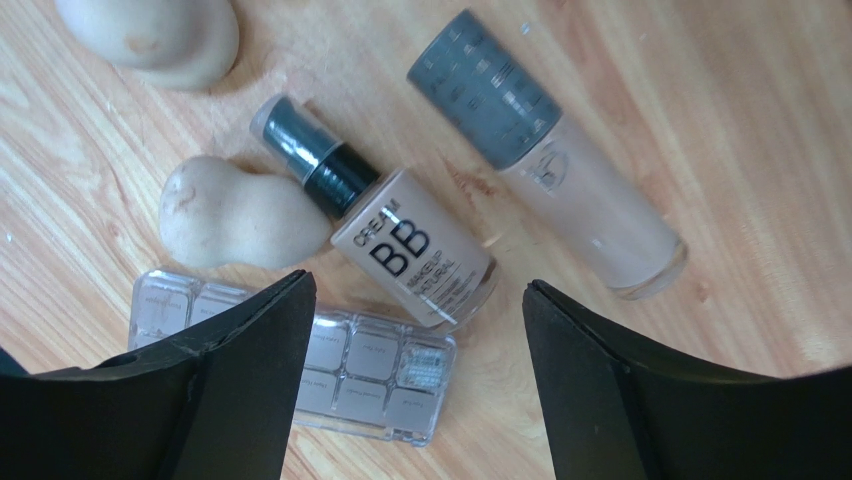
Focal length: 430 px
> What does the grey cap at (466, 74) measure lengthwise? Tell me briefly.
45 mm.
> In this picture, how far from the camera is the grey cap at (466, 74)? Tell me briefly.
132 mm or so.
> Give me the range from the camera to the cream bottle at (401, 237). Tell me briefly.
That's 138 mm.
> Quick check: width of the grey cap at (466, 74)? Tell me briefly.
It's about 27 mm across.
